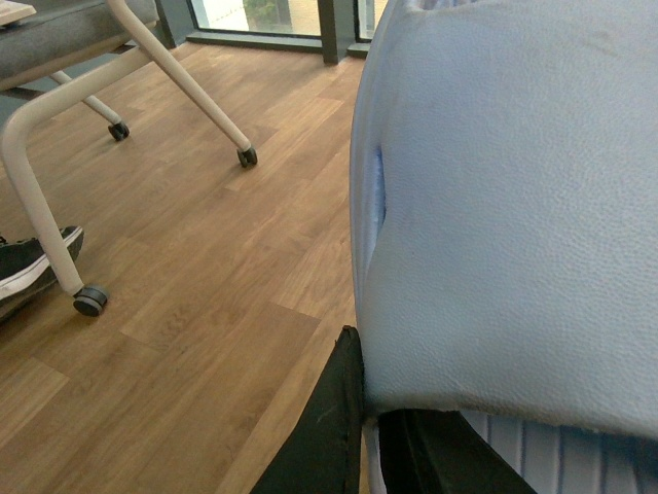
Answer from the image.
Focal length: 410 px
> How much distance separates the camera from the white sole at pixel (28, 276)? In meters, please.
0.751
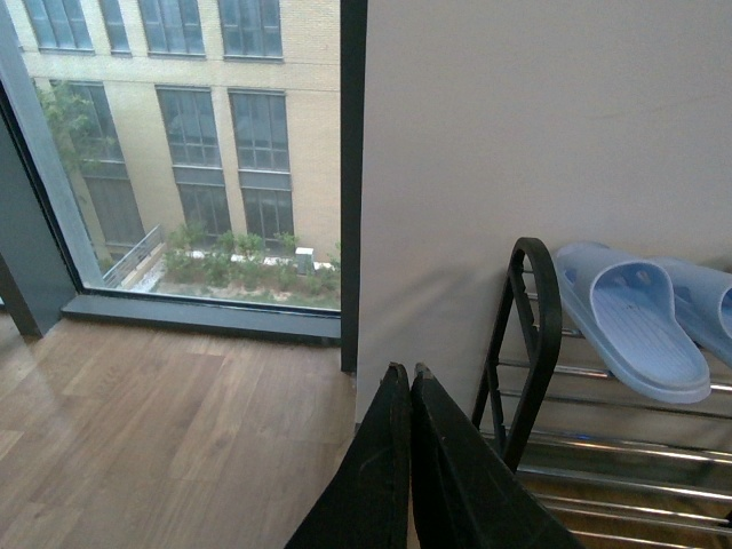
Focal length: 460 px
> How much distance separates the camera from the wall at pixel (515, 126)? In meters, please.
0.478
